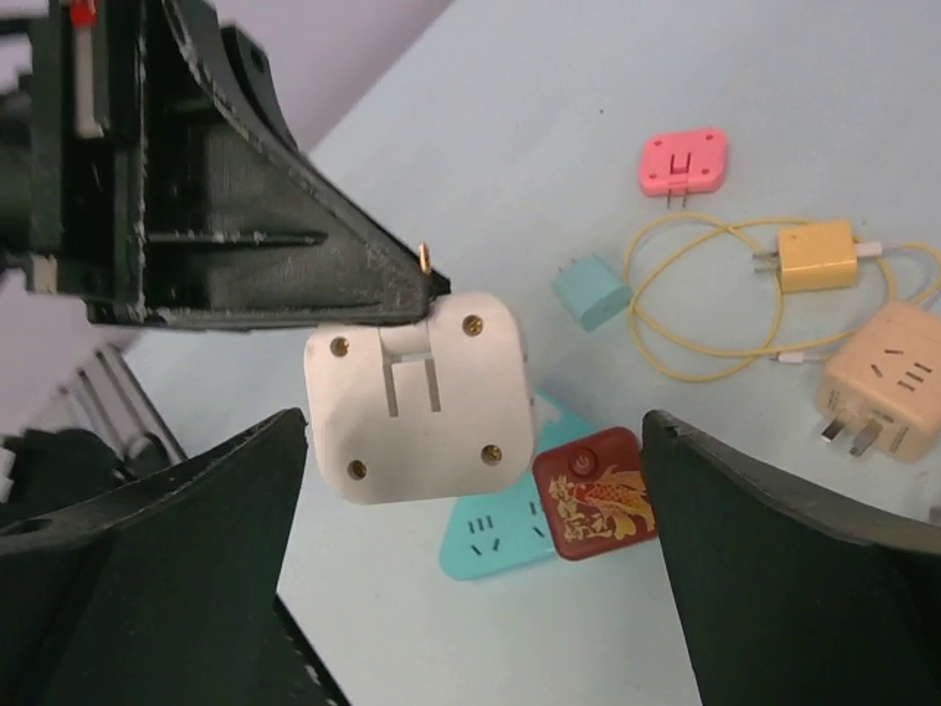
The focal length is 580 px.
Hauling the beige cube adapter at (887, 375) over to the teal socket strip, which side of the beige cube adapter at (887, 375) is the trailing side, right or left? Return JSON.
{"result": "right"}

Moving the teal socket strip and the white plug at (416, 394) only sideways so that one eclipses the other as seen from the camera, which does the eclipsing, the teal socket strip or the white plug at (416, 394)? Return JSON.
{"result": "the white plug"}

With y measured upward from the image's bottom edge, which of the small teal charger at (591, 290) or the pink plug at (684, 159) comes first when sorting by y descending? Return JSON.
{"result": "the pink plug"}

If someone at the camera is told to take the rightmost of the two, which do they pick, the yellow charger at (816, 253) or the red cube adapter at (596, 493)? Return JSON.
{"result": "the yellow charger"}

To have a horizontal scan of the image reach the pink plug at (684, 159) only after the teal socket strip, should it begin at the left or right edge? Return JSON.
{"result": "left"}

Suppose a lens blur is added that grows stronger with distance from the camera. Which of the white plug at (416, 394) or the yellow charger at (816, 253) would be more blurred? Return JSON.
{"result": "the yellow charger"}

